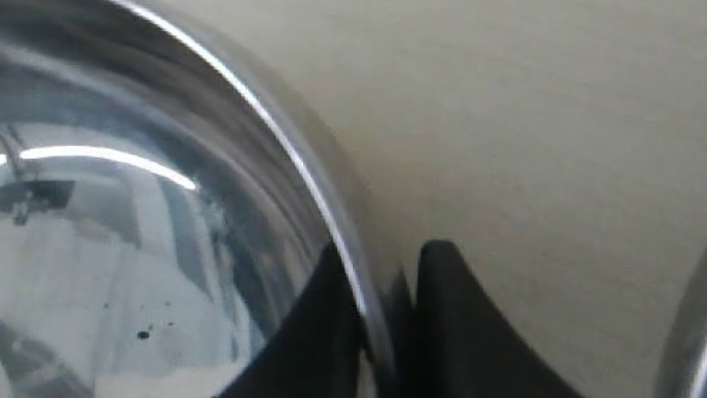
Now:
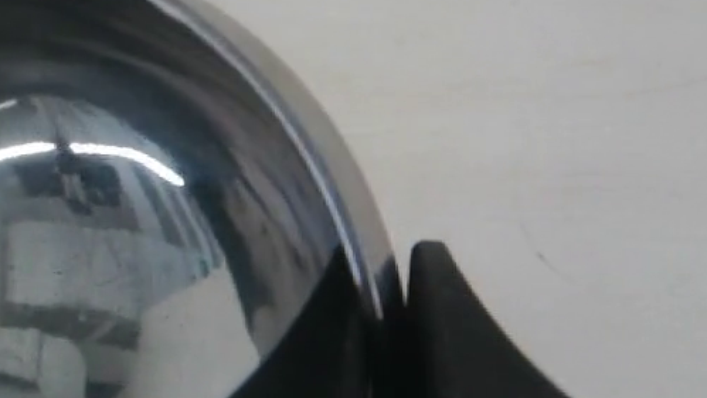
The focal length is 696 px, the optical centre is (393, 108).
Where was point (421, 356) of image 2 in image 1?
on the gripper
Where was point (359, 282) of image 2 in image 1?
on the gripper
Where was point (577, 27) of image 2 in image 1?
out of view
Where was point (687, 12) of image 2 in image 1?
out of view
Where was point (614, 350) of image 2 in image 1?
out of view
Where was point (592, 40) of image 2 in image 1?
out of view
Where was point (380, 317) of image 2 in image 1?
on the gripper
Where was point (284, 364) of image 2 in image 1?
on the gripper
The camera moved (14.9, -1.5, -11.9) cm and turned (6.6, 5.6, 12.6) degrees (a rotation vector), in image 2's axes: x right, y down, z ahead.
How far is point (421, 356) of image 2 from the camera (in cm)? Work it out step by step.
In image 1: it moves with the camera, so can't triangulate
Depth by eye: about 8.6 cm
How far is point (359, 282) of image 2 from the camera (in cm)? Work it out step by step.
In image 1: it moves with the camera, so can't triangulate
Depth by eye: about 9.9 cm
